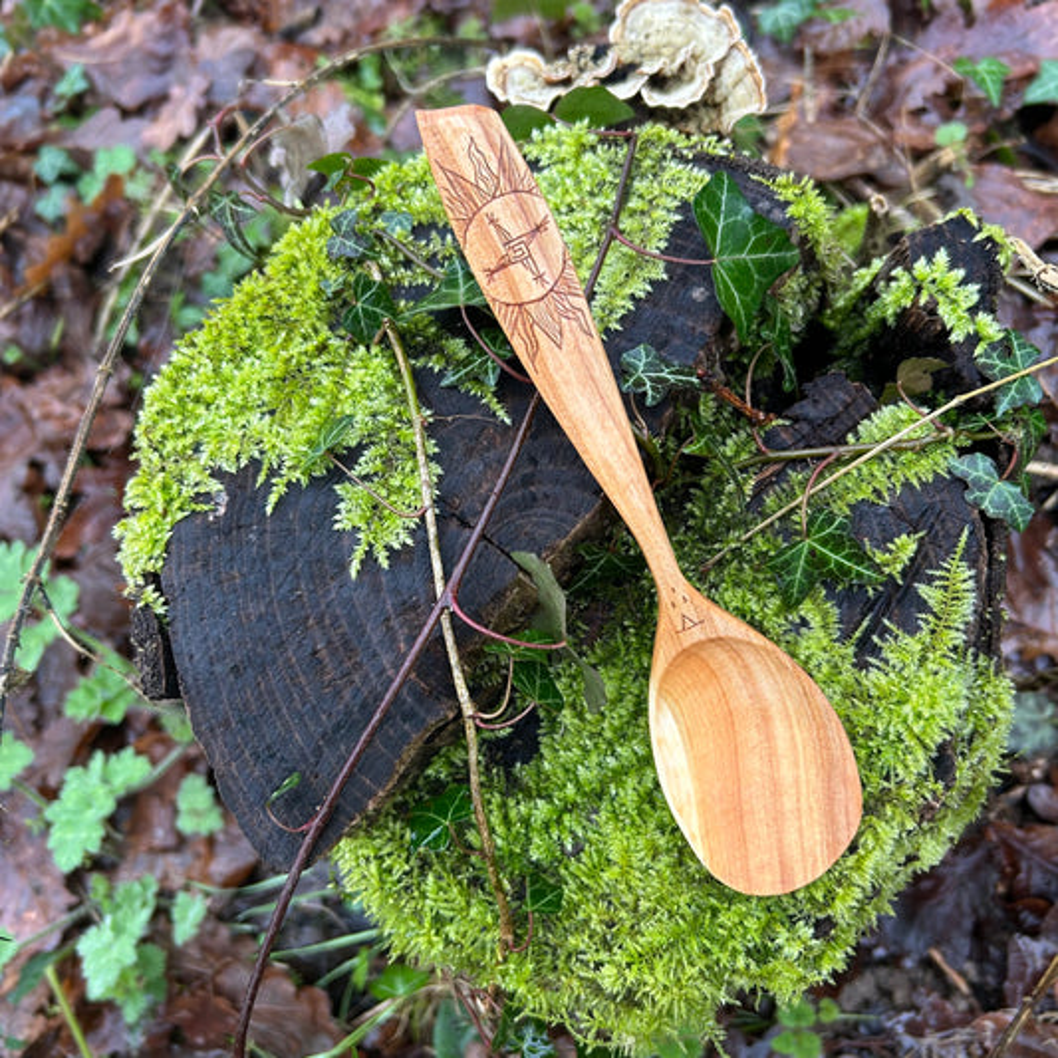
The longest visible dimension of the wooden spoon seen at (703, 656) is 9 inches.
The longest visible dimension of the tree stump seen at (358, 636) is 10 inches.
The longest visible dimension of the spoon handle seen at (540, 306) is 6 inches.
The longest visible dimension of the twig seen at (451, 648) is 7 inches.
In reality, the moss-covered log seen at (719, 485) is 10 inches wide.
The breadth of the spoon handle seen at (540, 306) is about 1 inch.
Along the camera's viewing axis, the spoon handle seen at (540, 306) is 13 inches out.
